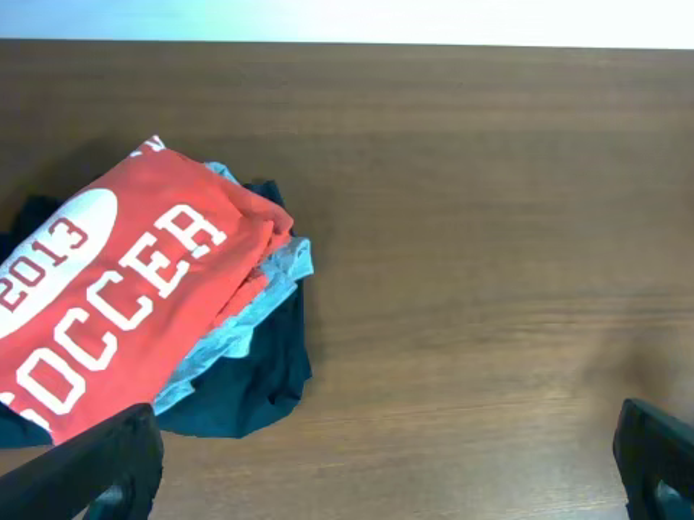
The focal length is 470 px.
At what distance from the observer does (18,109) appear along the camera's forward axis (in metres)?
0.58

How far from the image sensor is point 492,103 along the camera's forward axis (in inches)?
23.93

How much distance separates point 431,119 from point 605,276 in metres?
0.29

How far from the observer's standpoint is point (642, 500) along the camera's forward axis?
3.20 inches

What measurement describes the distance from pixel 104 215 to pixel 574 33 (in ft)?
2.09

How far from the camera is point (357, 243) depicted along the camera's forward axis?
20.70 inches

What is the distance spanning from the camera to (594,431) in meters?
0.46

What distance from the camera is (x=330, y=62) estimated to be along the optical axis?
2.039ft

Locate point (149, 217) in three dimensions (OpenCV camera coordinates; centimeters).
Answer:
(-16.3, -3.6, 40.8)

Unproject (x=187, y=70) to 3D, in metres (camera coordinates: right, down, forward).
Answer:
(-0.198, -0.238, 0.607)

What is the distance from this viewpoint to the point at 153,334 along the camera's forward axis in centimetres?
37.1

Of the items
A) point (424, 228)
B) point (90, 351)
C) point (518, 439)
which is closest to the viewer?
point (90, 351)

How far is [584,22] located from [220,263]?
0.59 metres

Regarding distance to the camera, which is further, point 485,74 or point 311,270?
point 485,74

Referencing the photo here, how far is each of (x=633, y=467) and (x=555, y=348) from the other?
0.44 metres

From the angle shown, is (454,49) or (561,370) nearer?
(561,370)

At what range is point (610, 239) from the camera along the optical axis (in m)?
0.54

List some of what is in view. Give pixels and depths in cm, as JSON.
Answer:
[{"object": "grey-blue garment", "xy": [273, 283], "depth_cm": 44.5}, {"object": "folded red-orange T-shirt", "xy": [100, 302], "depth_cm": 37.8}]
